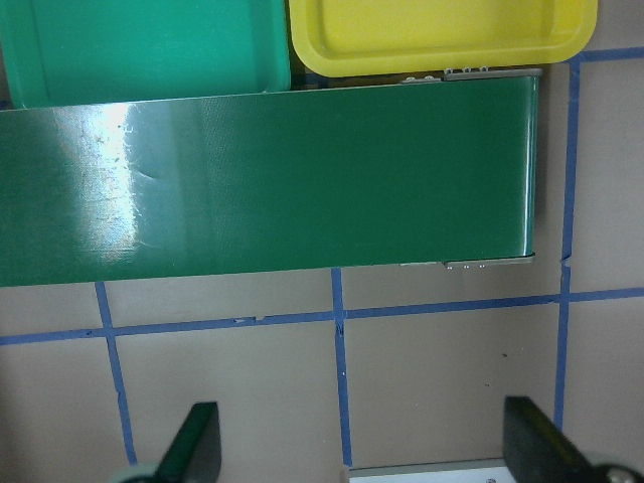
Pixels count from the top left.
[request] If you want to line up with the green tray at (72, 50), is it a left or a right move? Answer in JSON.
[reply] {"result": "left"}
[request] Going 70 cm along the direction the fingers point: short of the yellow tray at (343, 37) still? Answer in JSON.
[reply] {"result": false}
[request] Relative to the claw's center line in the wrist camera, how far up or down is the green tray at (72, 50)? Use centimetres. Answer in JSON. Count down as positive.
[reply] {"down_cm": -20.3}
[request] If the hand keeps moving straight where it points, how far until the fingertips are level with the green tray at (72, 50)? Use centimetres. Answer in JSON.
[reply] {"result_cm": 29.5}
